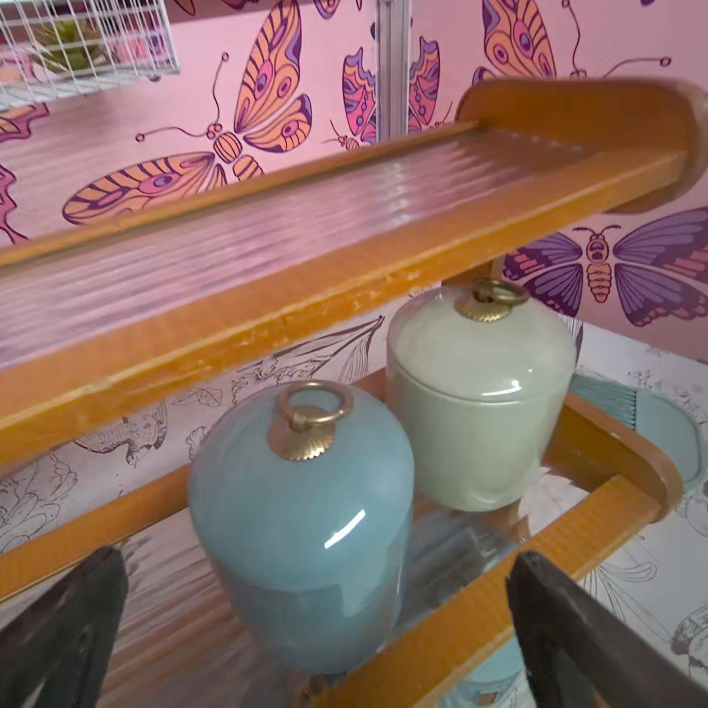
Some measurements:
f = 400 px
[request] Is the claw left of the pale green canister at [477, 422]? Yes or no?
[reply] yes
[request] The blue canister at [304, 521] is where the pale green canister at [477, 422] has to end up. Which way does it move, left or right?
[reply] left
